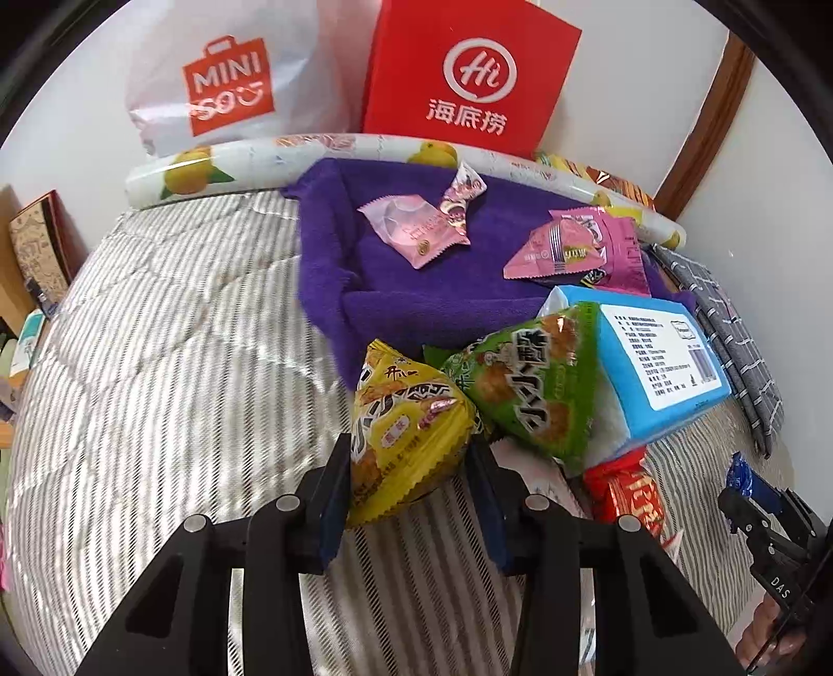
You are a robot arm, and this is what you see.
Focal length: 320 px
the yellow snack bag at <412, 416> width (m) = 0.040
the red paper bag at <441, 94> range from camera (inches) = 10.3
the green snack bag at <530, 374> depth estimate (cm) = 12.0
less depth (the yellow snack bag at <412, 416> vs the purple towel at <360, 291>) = yellow snack bag
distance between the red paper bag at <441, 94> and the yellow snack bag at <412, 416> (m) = 0.350
